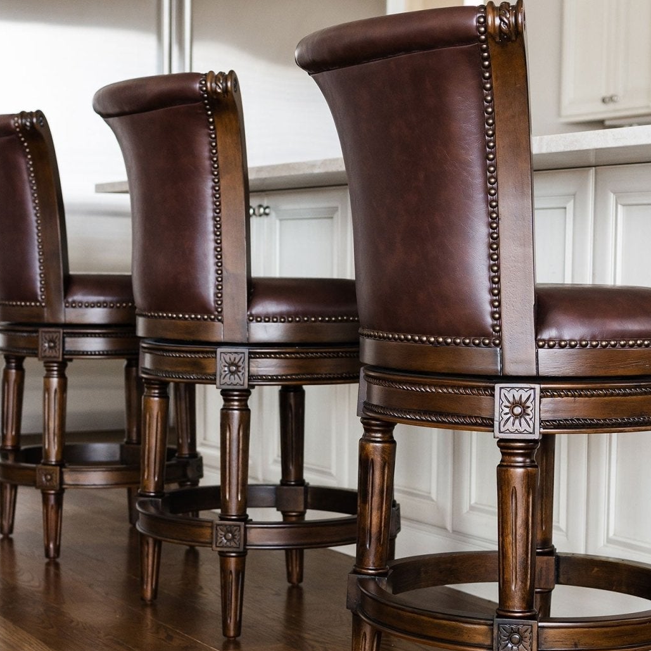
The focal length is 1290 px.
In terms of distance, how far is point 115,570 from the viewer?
2767 mm

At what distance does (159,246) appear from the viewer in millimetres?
2342

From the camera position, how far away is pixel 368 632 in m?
1.82

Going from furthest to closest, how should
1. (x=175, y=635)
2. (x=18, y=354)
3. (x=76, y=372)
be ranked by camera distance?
1. (x=76, y=372)
2. (x=18, y=354)
3. (x=175, y=635)

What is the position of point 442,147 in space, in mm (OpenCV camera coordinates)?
(144, -219, 1603)

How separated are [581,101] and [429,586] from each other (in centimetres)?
385

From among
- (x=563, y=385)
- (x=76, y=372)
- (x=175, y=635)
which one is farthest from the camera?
(x=76, y=372)

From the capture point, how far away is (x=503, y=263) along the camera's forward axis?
5.21ft

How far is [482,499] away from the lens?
2547 millimetres

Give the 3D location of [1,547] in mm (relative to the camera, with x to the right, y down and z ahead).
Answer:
(-753, 516, 2990)

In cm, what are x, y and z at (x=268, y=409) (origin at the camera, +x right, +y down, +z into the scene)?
(-14, 21, 328)

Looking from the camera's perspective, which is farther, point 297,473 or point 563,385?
point 297,473

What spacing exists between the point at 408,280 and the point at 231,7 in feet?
10.6

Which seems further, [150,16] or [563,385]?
[150,16]

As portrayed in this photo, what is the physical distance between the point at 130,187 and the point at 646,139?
1.01 metres

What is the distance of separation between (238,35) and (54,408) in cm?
226

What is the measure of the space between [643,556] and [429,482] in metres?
0.60

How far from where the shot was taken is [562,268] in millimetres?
2332

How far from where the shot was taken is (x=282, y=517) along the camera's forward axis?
2863 millimetres

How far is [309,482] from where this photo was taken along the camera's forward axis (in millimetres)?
3105

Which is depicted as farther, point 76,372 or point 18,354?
point 76,372

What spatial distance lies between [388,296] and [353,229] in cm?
14

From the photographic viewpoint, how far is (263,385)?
7.23ft
